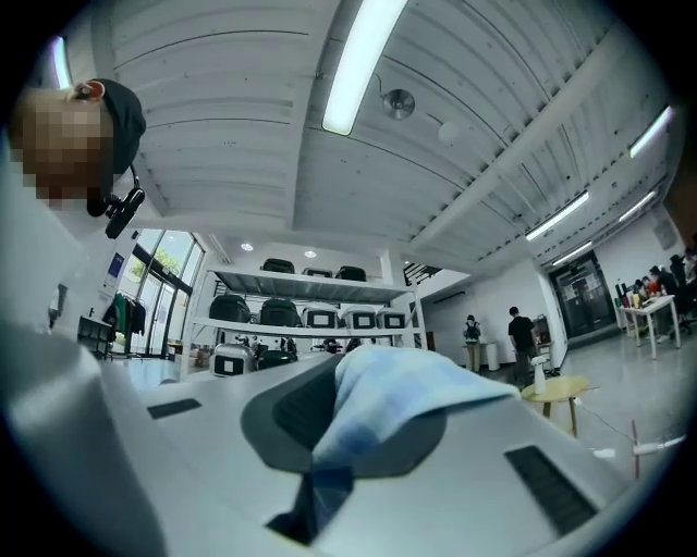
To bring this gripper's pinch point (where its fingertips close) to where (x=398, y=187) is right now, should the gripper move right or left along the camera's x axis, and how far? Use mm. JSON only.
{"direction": "right", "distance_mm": 582}

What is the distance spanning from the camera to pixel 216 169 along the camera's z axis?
1.30 meters

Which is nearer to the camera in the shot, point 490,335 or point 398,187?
point 398,187

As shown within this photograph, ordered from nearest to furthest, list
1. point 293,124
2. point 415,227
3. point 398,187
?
1. point 293,124
2. point 398,187
3. point 415,227

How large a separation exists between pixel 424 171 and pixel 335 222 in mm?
1307

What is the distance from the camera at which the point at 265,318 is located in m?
1.21

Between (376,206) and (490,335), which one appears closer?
(376,206)

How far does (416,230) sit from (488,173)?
1.28 m

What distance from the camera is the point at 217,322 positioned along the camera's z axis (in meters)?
0.97

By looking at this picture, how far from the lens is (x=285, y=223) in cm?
196.5

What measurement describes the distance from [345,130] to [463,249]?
3066 millimetres

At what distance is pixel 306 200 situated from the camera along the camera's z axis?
1.89 metres

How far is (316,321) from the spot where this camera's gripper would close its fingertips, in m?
1.31

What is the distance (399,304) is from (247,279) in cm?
181.6

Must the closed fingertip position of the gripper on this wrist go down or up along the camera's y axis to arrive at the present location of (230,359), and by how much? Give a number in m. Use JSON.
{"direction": "down", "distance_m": 0.614}

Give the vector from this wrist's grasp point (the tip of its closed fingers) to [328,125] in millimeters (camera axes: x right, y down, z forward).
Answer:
(-122, -1016, 740)

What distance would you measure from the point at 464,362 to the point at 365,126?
5.64 m

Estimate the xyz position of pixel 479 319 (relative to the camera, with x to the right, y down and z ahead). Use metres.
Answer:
(3.661, 1.280, 3.759)

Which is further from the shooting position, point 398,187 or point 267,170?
point 398,187

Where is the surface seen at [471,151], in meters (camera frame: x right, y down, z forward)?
(1.244, -1.237, 1.195)

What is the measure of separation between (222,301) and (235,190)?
53.03 inches

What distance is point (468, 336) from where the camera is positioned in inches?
141.79

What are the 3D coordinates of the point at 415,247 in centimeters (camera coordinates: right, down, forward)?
(111.6, -43.3, 259.0)

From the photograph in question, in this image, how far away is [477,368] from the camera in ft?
10.74

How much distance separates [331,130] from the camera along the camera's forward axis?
0.88 meters

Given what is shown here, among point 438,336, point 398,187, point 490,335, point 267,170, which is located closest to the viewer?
point 267,170

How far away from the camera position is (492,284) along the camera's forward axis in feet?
11.68
